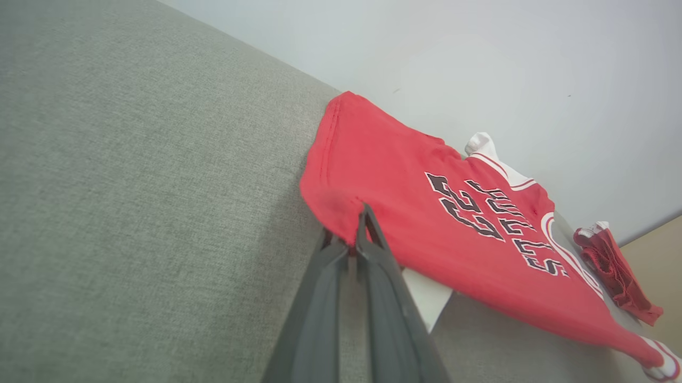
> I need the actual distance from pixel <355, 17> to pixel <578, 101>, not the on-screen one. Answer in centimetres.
59.4 cm
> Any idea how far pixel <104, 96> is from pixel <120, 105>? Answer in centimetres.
1.2 cm
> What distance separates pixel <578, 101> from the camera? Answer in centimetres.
61.5 cm
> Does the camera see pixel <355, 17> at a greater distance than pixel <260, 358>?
yes
